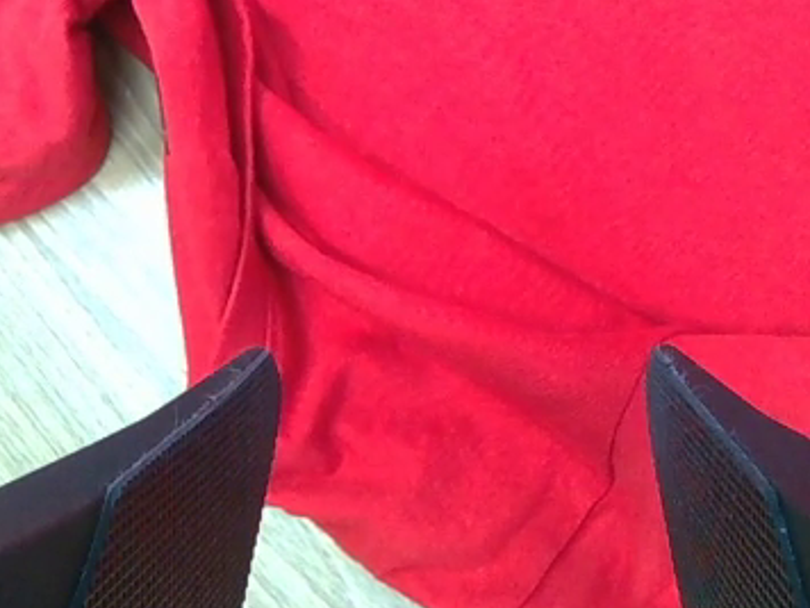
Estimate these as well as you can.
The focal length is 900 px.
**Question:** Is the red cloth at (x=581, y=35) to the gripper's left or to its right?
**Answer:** right

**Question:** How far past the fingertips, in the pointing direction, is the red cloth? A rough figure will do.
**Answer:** 144 mm

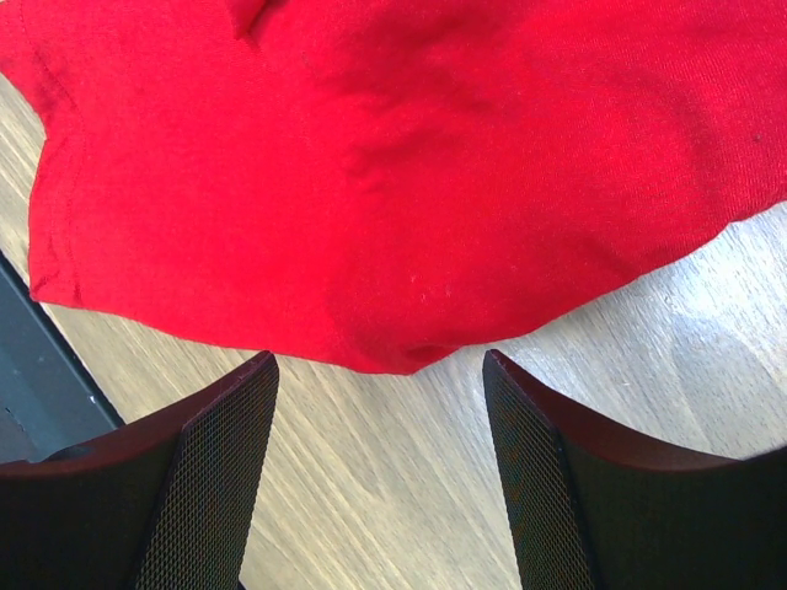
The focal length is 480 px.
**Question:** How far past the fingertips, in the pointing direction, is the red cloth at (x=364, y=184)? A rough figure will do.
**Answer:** 61 mm

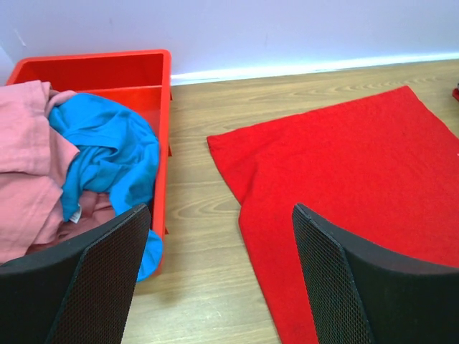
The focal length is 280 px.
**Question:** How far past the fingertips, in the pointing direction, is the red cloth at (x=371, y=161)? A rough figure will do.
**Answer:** 252 mm

